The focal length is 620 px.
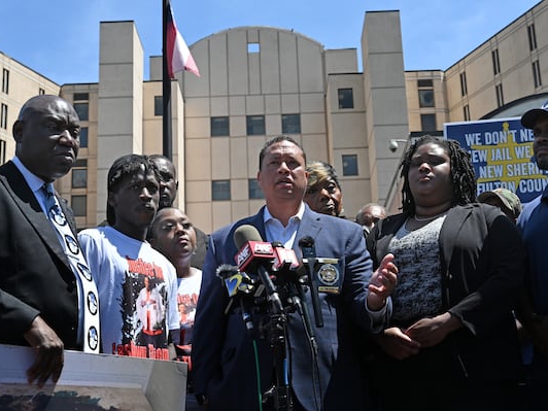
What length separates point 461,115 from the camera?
38.7 meters

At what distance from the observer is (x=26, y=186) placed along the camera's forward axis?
3.11 meters

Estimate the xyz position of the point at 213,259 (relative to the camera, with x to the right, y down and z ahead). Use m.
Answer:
(-0.35, 0.32, 3.67)

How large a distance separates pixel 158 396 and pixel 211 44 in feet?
116

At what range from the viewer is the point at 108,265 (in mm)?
3736

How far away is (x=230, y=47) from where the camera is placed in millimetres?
36381

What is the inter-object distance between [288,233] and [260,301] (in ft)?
3.44

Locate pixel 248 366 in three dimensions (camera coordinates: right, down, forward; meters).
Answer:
(-0.13, 0.85, 3.30)

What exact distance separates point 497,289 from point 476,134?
7158mm

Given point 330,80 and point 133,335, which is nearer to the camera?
point 133,335

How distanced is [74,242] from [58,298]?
17.8 inches

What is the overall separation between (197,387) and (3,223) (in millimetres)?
1367

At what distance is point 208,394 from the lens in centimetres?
340

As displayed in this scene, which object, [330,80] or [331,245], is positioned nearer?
[331,245]

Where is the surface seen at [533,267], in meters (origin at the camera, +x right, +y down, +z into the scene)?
(1.66, 0.40, 3.96)

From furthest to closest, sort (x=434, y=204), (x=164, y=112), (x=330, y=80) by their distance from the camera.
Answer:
(x=330, y=80)
(x=164, y=112)
(x=434, y=204)

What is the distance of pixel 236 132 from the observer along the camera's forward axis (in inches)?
1410

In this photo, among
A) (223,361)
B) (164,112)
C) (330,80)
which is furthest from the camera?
(330,80)

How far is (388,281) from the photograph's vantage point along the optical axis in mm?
3170

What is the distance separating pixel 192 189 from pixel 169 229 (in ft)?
99.7

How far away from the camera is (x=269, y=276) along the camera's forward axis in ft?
8.76

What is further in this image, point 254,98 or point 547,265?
point 254,98

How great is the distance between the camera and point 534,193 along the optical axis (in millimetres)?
10047
